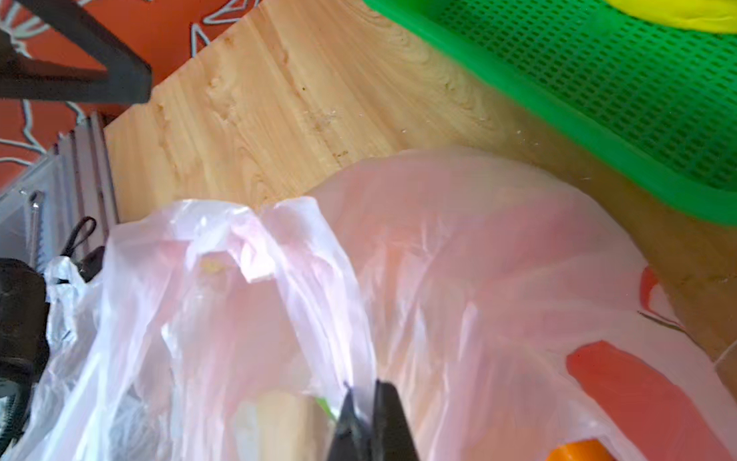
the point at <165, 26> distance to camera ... 567 millimeters
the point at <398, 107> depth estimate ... 424 millimeters
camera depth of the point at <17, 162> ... 620 millimeters
